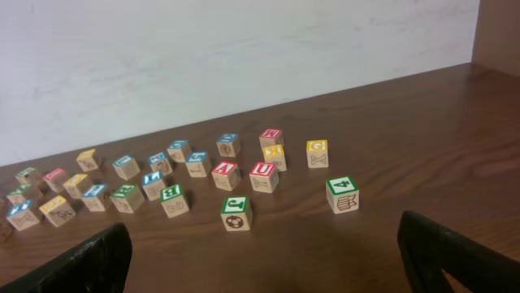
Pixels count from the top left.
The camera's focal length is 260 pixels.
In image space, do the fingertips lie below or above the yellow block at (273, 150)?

In the picture, the fingertips are below the yellow block at (273, 150).

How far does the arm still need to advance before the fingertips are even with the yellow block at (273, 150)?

Estimated 29.1 cm.

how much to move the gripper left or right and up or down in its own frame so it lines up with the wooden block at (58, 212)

It's 29.8 cm left and 18.1 cm down.

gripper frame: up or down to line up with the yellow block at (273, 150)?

Go down.

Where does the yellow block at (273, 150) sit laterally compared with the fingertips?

That's 2.2 cm right.

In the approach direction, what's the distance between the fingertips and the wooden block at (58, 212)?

23.9 cm forward.

